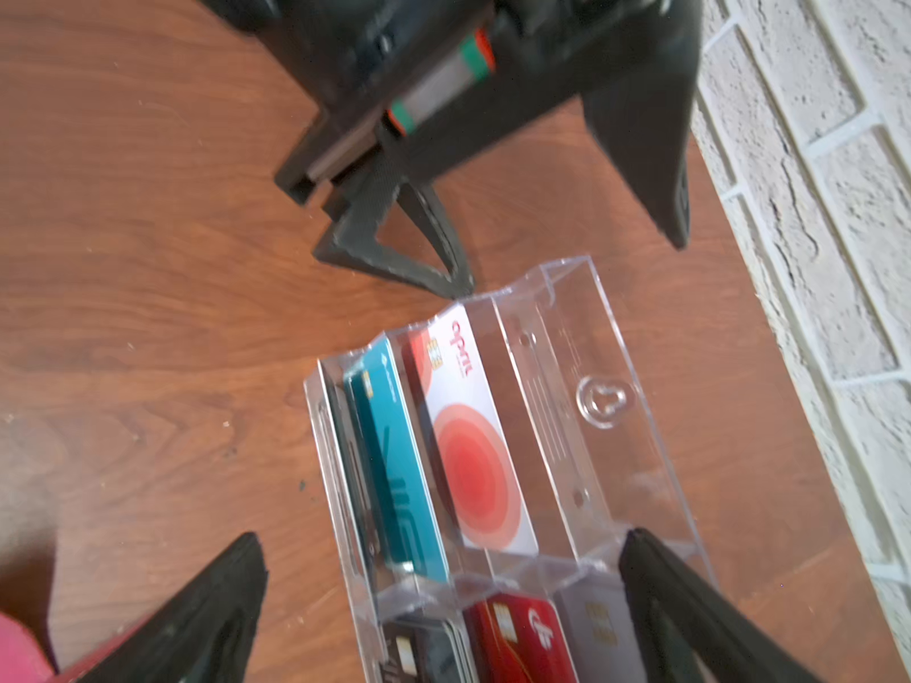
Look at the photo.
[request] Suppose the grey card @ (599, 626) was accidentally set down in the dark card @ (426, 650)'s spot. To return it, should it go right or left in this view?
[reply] right
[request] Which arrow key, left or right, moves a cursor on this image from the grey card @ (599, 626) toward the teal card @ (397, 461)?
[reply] left
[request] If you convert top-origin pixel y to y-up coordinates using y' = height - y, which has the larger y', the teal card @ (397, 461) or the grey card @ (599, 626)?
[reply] the teal card
